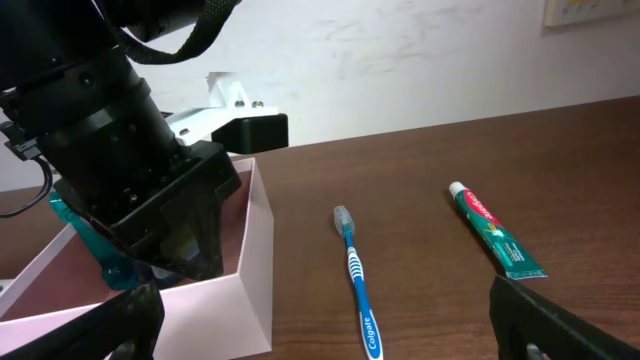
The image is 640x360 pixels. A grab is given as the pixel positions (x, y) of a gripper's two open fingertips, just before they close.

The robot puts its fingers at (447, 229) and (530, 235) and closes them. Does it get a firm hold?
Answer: Yes

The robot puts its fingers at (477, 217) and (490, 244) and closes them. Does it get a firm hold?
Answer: No

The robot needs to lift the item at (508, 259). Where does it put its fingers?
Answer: [[455, 235], [505, 217]]

